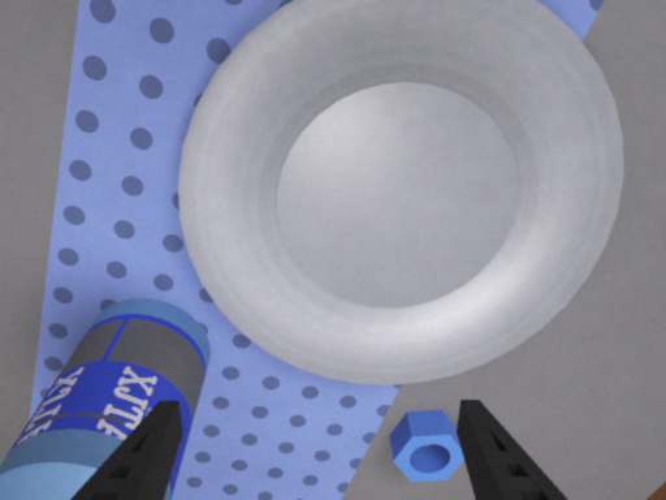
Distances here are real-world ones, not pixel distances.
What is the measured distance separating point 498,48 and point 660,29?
0.07m

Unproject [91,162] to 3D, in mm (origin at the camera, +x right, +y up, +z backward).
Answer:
(-113, 41, -245)

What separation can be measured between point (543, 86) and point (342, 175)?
0.10 meters

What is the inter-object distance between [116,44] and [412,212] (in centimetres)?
15.3

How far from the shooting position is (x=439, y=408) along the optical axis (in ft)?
1.06

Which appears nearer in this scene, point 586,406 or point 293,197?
point 293,197

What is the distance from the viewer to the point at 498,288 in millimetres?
274

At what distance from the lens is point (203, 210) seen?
24.3 cm

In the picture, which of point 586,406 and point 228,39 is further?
point 586,406

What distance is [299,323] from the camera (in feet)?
0.91

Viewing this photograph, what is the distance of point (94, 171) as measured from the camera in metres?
0.25

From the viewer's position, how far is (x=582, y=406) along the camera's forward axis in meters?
0.33

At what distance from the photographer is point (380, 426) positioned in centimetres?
33.0

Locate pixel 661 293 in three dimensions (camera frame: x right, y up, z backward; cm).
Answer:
(18.3, -2.4, -29.0)

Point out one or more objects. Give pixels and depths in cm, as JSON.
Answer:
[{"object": "plate", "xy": [399, 182], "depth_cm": 25.0}, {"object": "bottle", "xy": [108, 397], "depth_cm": 21.4}, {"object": "nut", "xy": [428, 456], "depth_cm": 33.2}]

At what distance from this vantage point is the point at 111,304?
0.922ft

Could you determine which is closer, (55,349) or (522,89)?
(522,89)

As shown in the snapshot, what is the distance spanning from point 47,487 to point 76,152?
0.14 metres
